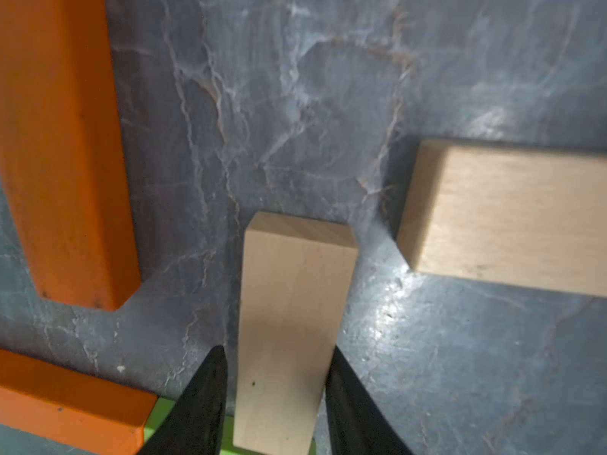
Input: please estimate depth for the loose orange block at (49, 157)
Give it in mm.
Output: 66
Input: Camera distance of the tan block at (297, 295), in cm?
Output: 7.3
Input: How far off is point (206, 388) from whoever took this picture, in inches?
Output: 2.8
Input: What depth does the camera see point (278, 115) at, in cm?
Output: 7.5
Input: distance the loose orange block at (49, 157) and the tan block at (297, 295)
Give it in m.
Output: 0.081
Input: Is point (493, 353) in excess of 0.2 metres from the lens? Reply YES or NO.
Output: NO.
